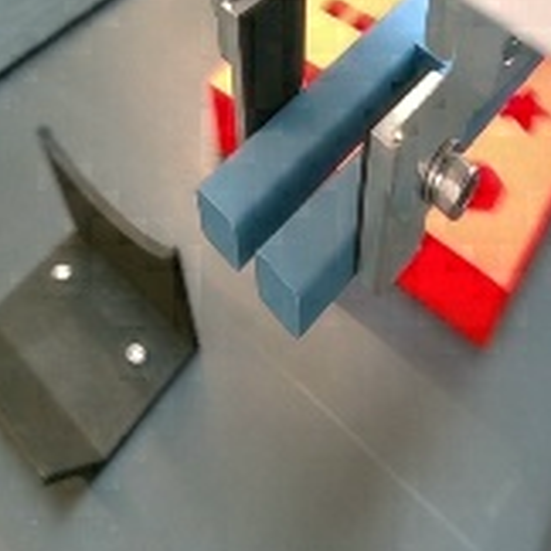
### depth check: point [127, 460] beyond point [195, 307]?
No.

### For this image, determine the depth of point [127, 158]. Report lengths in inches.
About 16.7 in from the camera.

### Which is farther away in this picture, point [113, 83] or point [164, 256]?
I'd go with point [113, 83].

